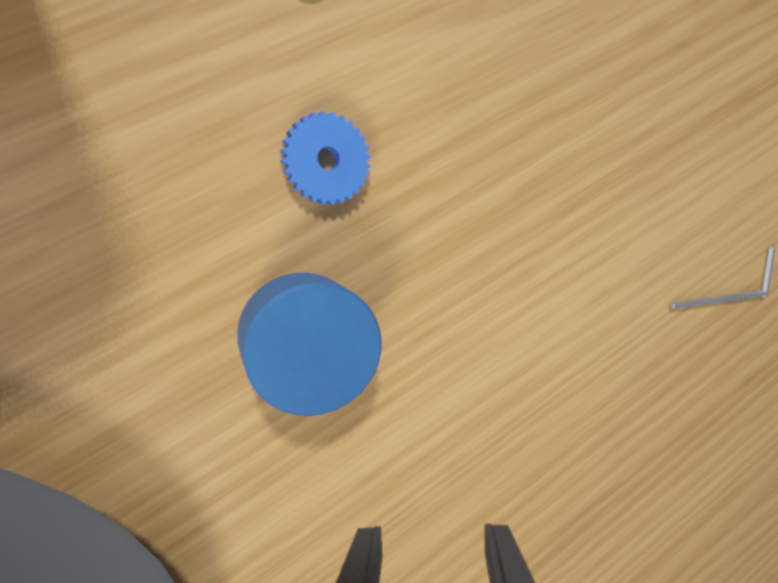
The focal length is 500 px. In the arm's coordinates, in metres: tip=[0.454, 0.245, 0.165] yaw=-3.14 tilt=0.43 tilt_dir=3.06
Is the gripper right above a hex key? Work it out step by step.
Hex key: at (737, 296)
Where the gripper would land: (332, 395)
Offset right in the image: about 0.252 m
Offset up in the image: about 0.003 m
Image right, in the arm's axes = (cos(yaw), sin(yaw)) = (cos(-3.14), sin(-3.14)) = (-1.000, -0.002)
Image up, in the arm's axes = (-sin(yaw), cos(yaw)) = (0.002, -1.000)
Move = offset right * image right + offset up * image up = 0.252 * (-1.000, -0.002) + 0.003 * (0.002, -1.000) = (-0.252, -0.004) m
Goal = tip + move = (0.454, 0.245) + (-0.252, -0.004) = (0.202, 0.241) m
Distance to move = sqrt((-0.252)^2 + (-0.004)^2) = 0.252 m
Lined up (within 0.02 m)? 0.252 >= 0.02, so no
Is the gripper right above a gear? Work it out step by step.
Gear: at (308, 150)
Where the gripper would land: (332, 395)
Offset right in the image: about 0.003 m
Offset up in the image: about 0.085 m
Image right, in the arm's axes = (cos(yaw), sin(yaw)) = (cos(-3.14), sin(-3.14)) = (-1.000, -0.002)
Image up, in the arm's axes = (-sin(yaw), cos(yaw)) = (0.002, -1.000)
Move = offset right * image right + offset up * image up = 0.003 * (-1.000, -0.002) + 0.085 * (0.002, -1.000) = (-0.003, -0.085) m
Goal = tip + move = (0.454, 0.245) + (-0.003, -0.085) = (0.451, 0.160) m
Distance to move = sqrt((-0.003)^2 + (-0.085)^2) = 0.085 m
Lined up (within 0.02 m)? 0.085 >= 0.02, so no
